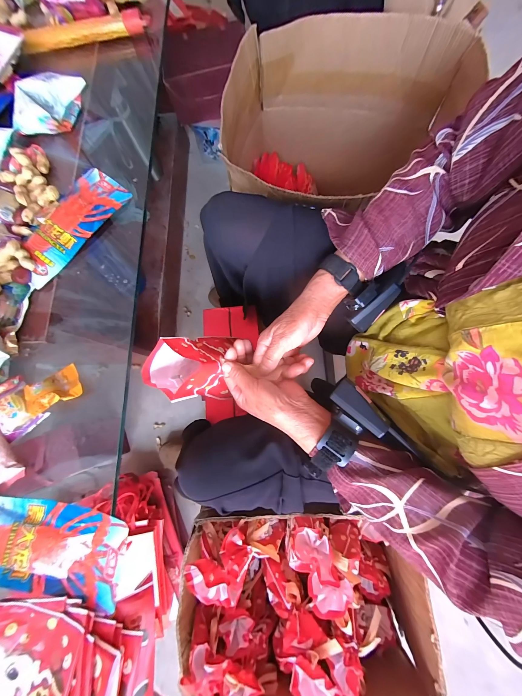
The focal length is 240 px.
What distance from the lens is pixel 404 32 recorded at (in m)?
0.464

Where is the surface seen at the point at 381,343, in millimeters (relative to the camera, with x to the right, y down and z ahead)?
(168, -6, 330)

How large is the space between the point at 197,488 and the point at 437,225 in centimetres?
41.9

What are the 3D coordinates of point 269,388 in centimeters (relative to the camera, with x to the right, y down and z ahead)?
(1.0, 5.0, 29.6)

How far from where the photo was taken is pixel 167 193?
77.8 cm

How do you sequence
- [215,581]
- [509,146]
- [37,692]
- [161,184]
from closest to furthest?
[509,146] → [37,692] → [215,581] → [161,184]

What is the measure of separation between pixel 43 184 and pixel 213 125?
611mm

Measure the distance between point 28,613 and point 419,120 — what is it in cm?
108.3

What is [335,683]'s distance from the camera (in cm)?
38.6

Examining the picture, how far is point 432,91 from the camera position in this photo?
0.517m

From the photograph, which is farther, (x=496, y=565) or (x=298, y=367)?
(x=298, y=367)

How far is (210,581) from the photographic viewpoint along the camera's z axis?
382 millimetres

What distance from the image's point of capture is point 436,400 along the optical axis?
0.890 feet

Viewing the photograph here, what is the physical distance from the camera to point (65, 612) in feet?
0.845

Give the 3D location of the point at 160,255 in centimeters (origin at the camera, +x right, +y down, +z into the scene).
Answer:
(-31.1, -28.6, 73.5)

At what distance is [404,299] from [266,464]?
26.8 cm

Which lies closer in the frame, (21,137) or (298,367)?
(298,367)

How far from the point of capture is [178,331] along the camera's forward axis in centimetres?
83.3

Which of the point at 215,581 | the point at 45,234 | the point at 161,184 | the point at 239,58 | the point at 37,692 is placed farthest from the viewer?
the point at 161,184

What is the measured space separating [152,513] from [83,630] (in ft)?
1.343

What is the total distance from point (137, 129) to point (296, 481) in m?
0.898

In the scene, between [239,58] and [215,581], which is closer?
[215,581]

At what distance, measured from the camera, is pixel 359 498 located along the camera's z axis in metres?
0.253
